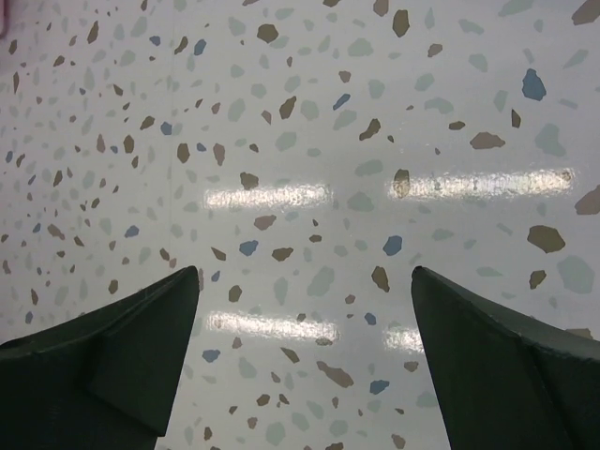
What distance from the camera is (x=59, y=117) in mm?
410

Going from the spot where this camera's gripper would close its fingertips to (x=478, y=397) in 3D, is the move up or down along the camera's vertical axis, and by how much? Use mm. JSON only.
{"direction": "down", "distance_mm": 24}

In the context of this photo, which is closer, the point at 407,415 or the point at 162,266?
the point at 407,415

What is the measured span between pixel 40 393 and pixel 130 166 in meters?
0.346

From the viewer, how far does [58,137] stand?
0.410m

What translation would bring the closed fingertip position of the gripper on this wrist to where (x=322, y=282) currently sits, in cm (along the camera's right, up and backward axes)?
(1.3, -2.2, -13.8)

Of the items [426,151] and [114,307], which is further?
[426,151]

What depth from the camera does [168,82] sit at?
1.155 ft

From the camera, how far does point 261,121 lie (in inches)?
12.28

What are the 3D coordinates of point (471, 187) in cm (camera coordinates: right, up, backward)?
(11.1, 2.9, -24.9)

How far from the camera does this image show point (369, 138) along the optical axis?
0.276 metres

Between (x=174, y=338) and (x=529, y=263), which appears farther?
(x=529, y=263)

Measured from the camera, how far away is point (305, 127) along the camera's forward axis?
29.7 centimetres

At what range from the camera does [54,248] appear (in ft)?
1.334

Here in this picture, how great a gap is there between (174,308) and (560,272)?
0.228 metres

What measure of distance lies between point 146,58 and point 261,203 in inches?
7.84

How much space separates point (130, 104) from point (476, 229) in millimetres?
341

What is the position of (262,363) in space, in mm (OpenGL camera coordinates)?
(-37, -110, -305)

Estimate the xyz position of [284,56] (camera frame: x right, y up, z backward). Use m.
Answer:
(-0.019, 0.145, -0.305)

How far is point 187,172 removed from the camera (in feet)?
1.116

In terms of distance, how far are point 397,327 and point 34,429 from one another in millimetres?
233

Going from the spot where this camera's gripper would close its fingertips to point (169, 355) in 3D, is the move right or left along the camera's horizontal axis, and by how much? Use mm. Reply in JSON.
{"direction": "left", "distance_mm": 43}

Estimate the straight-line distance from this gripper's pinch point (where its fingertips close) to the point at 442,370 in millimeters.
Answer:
61

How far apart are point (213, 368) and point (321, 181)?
0.189 metres

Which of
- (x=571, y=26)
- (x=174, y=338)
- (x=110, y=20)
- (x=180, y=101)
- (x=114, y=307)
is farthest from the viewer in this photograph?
(x=110, y=20)

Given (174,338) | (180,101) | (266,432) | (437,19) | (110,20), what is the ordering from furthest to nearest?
(110,20) → (180,101) → (266,432) → (437,19) → (174,338)

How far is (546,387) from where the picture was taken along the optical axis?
0.066 m
